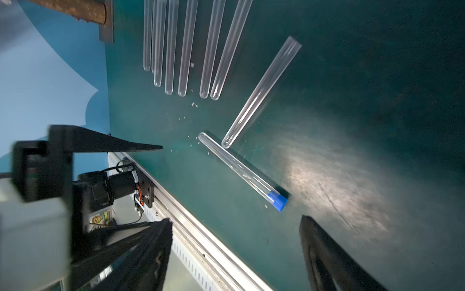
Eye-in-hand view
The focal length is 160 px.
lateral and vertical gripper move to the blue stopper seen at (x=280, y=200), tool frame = Right: 55 millimetres and down: 61 millimetres
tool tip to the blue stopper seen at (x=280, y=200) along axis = 78 millimetres
